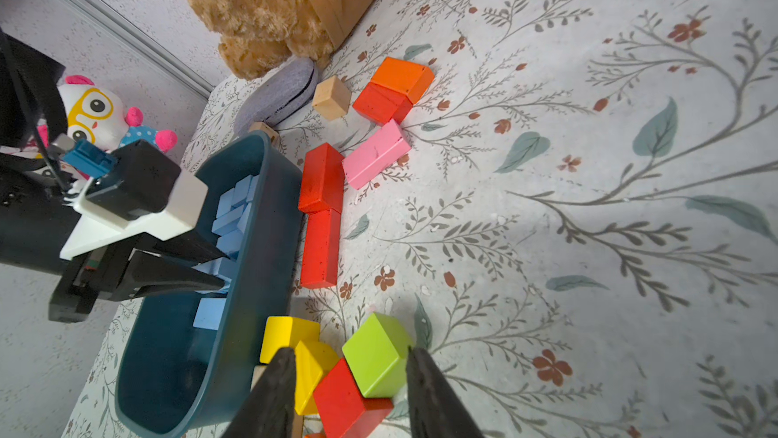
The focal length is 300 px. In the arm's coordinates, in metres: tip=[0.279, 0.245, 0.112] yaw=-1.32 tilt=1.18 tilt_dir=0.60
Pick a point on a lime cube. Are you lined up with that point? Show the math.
Lime cube: at (377, 356)
Going straight down, the gripper lands at: (470, 385)
Offset right in the picture ≈ -0.038 m
Offset up in the picture ≈ 0.013 m
Picture right, in the arm's axes = (cos(yaw), sin(yaw)) = (cos(-1.32), sin(-1.32)) = (0.248, -0.969)
Picture up, in the arm's axes = (-sin(yaw), cos(yaw)) = (0.969, 0.248)
Move = offset right × picture right + offset up × picture up = -0.038 × (0.248, -0.969) + 0.013 × (0.969, 0.248) = (0.003, 0.040) m
Target = tip + move = (0.279, 0.245) + (0.003, 0.040) = (0.282, 0.285) m
Length of the move = √(0.003² + 0.040²) = 0.040 m
Lined up (within 0.02 m)? 0.040 ≥ 0.02, so no
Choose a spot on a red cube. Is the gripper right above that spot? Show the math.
Red cube: at (350, 400)
Going straight down, the gripper lands at: (470, 385)
Offset right in the picture ≈ -0.057 m
Offset up in the picture ≈ -0.007 m
Picture right, in the arm's axes = (cos(yaw), sin(yaw)) = (cos(-1.32), sin(-1.32)) = (0.248, -0.969)
Picture up, in the arm's axes = (-sin(yaw), cos(yaw)) = (0.969, 0.248)
Move = offset right × picture right + offset up × picture up = -0.057 × (0.248, -0.969) + (-0.007) × (0.969, 0.248) = (-0.021, 0.053) m
Target = tip + move = (0.279, 0.245) + (-0.021, 0.053) = (0.258, 0.298) m
Length of the move = √((-0.021)² + 0.053²) = 0.057 m
Lined up (within 0.02 m)? 0.057 ≥ 0.02, so no
